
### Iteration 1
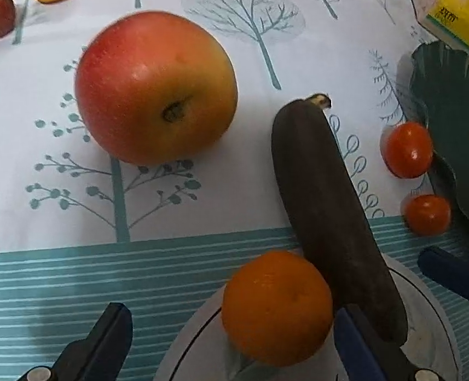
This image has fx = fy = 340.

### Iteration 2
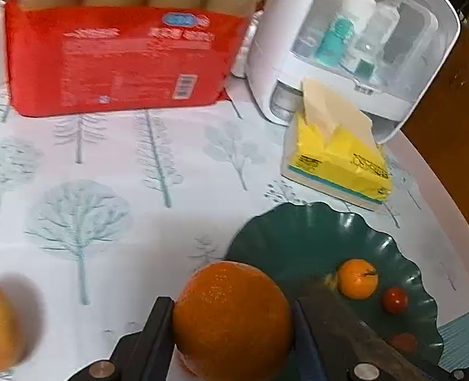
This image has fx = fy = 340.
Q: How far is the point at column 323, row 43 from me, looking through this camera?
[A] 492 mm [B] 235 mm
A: A
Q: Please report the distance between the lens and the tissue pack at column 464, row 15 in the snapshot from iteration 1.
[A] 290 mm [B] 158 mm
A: A
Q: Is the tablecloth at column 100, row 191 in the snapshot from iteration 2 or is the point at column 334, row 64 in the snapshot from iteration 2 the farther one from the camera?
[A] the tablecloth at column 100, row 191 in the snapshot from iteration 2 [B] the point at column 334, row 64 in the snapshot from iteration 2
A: B
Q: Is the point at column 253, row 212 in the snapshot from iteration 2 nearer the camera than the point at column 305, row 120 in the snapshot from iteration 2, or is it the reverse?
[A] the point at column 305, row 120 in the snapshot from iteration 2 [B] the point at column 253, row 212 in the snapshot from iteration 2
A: B
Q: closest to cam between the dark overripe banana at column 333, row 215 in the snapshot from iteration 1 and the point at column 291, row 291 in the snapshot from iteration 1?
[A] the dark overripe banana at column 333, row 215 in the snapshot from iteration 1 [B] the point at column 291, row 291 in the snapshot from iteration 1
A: B
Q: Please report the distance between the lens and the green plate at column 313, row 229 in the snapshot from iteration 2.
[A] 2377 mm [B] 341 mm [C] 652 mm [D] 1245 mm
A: B
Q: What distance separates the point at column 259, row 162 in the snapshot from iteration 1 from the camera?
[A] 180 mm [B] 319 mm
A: A
